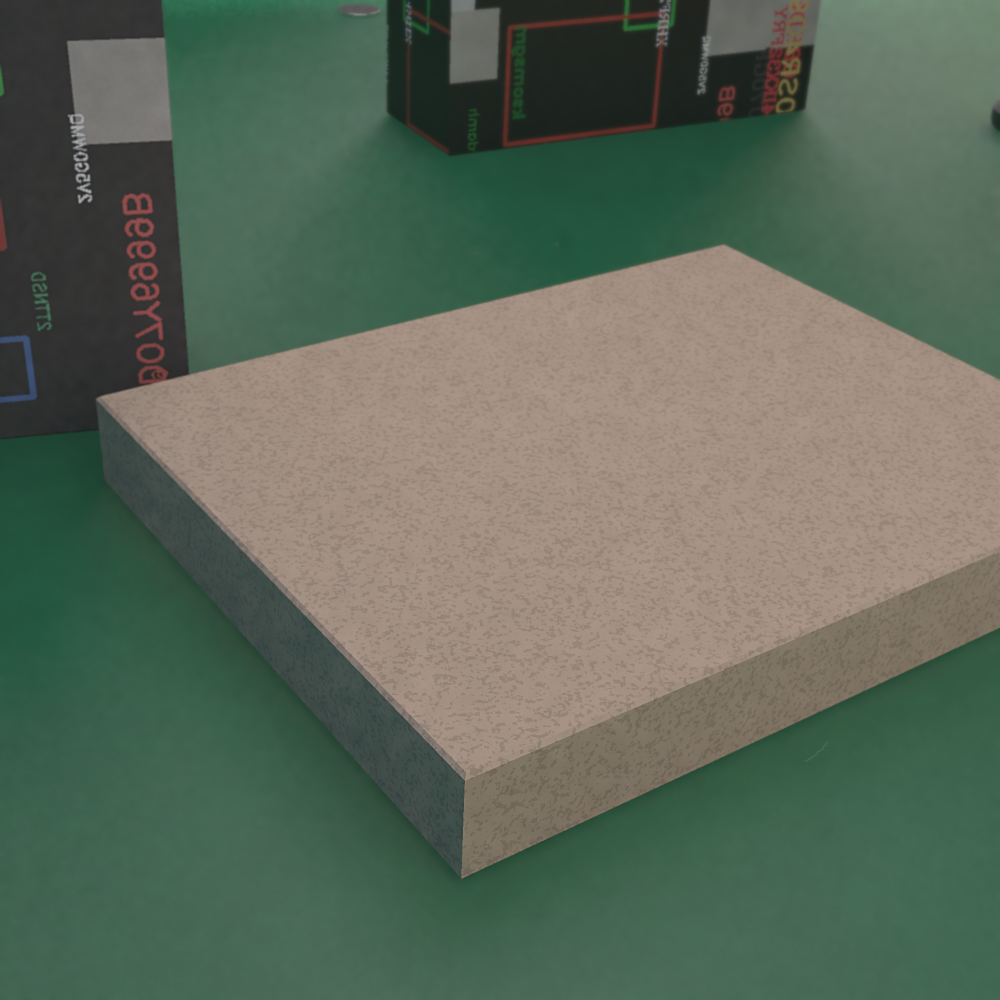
Q1. Okay, the coin at (358, 10) versus the box at (578, 530): which one's closer to the camera?
A1. the box

Q2. How far apart are the box at (578, 530) and the coin at (358, 10) in real space, point to point? Answer in cm.
A2. Estimated: 53.0 centimeters.

Q3. I want the one farther from the camera, point (855, 500) or point (514, 849).
A3. Point (855, 500) is the more distant one.

Q4. Give me the direct distance from point (272, 22) to point (855, 500). Answer in cm.
A4. Roughly 52.0 centimeters in a straight line.

Q5. How much distance separates the camera from point (173, 17)? Answer in cm.
A5. 75.8 centimeters, roughly.

Q6. please estimate depth for point (728, 518)
Answer in cm.
A6. The camera is 32.5 centimeters from point (728, 518).

Q7. Is point (272, 22) farther from the camera than point (819, 765), or is it the other way around?
A7. That would be point (272, 22).

Q8. What's the camera depth reading for point (758, 353)? Answer in cm.
A8. Depth: 39.6 centimeters.

